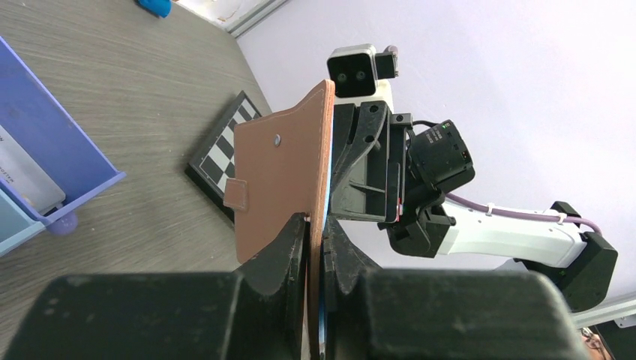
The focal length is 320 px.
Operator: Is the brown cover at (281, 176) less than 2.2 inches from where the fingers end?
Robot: yes
